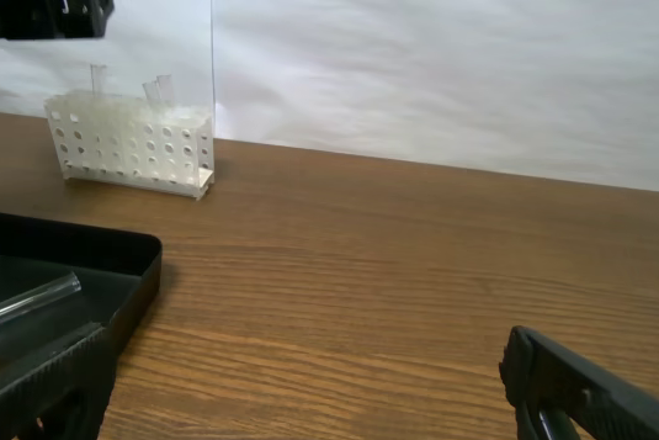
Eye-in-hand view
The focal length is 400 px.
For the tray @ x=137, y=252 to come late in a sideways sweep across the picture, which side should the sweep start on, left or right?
right
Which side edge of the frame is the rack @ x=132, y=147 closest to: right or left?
left
